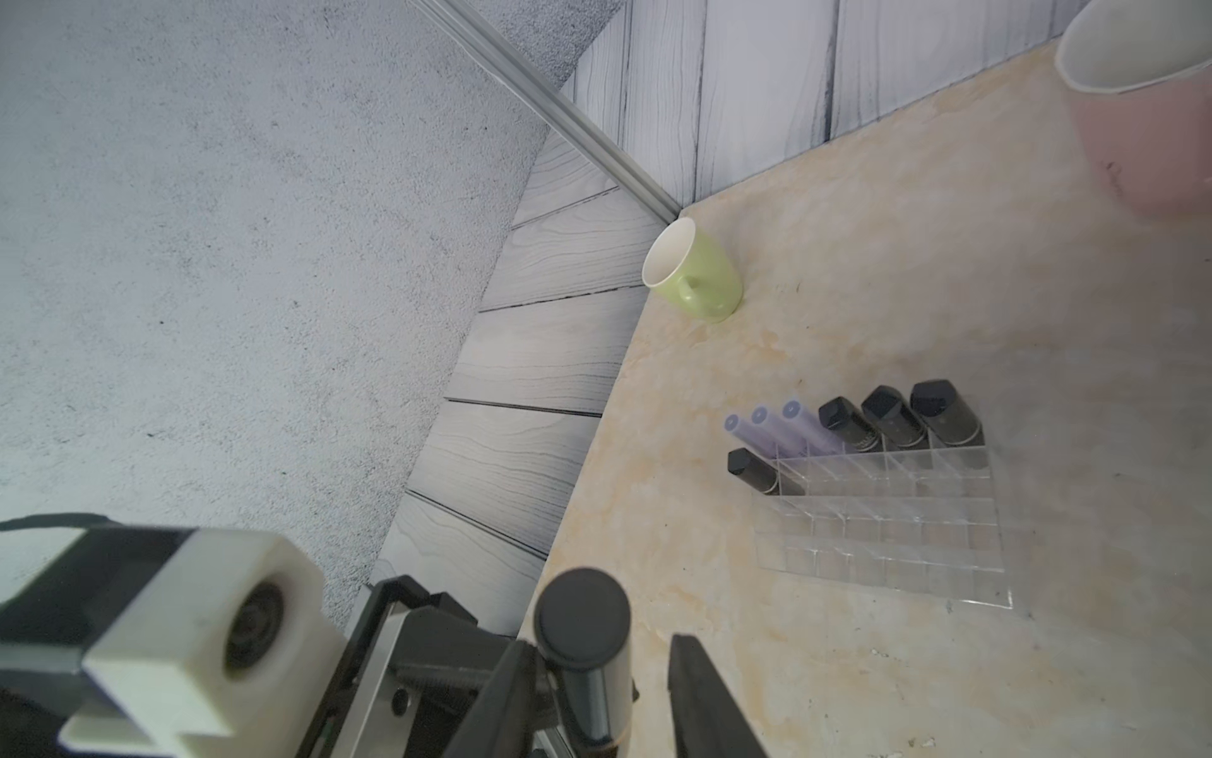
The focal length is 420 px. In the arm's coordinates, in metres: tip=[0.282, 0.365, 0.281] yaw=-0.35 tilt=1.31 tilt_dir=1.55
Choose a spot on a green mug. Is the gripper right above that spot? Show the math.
Green mug: pixel (695, 273)
Where the gripper would land: (990, 725)
Error right in the image ≈ -0.062 m
Error up in the image ≈ 0.363 m
Image right, in the arm's axes = (cos(yaw), sin(yaw)) = (cos(-0.35), sin(-0.35)) = (0.939, -0.343)
Image up, in the arm's axes = (-sin(yaw), cos(yaw)) = (0.343, 0.939)
Move = error right · image right + error up · image up = -0.062 · (0.939, -0.343) + 0.363 · (0.343, 0.939) = (0.066, 0.362) m
New position = tip + move = (0.282, 0.365) + (0.066, 0.362) = (0.348, 0.727) m
Length of the move = √(0.066² + 0.362²) = 0.368 m
Lined up (within 0.02 m)? 0.368 ≥ 0.02, so no
